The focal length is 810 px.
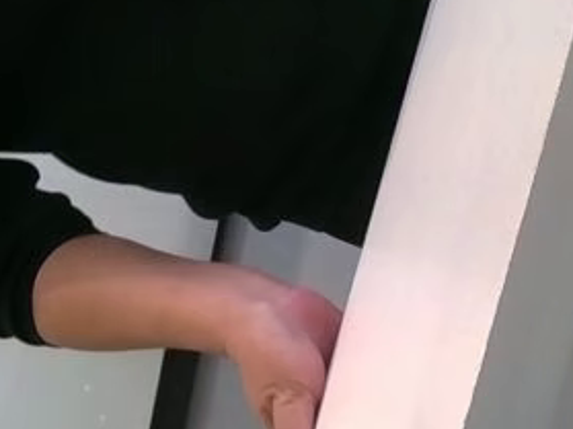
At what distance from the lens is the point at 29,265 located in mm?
572

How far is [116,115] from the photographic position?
571mm

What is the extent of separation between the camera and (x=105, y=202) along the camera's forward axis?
1.225m

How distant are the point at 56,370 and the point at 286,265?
1.284 ft

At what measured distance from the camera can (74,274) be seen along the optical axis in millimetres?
558

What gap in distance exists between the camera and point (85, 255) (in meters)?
0.567

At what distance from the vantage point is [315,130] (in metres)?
0.581

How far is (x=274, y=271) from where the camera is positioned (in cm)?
123.5

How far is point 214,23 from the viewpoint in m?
0.543

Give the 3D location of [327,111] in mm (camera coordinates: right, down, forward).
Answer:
(30, -72, 575)

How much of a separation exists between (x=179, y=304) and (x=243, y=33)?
182mm

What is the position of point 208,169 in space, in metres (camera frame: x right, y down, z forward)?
(-0.055, -0.032, 0.599)

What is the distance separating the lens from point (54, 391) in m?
1.276

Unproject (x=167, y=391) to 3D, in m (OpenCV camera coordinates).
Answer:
(-0.182, 0.274, 1.258)

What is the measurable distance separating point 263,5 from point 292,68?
0.045 meters
